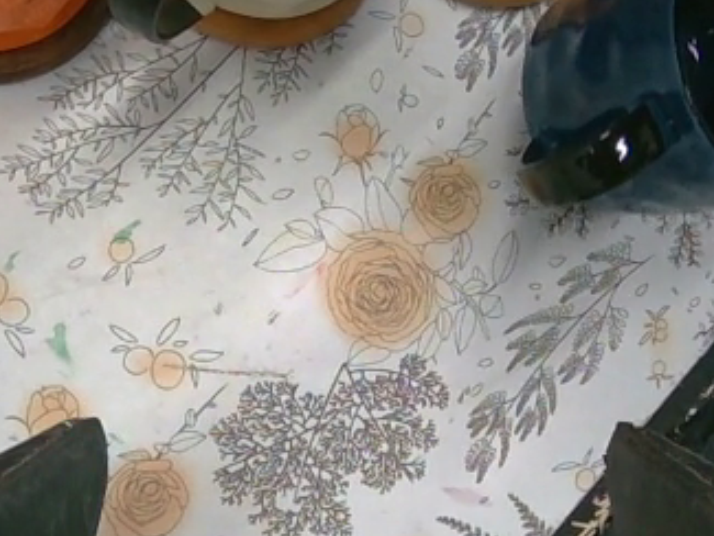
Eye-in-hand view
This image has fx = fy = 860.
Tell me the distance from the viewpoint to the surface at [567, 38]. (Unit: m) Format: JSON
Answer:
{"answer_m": 0.265}
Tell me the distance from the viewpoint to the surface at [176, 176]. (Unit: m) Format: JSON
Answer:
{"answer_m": 0.292}
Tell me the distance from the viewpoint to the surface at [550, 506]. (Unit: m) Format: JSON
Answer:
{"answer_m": 0.308}
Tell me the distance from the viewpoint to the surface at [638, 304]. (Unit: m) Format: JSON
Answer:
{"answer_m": 0.328}
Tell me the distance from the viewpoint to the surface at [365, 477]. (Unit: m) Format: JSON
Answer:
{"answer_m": 0.293}
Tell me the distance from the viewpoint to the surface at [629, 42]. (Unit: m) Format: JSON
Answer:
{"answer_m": 0.238}
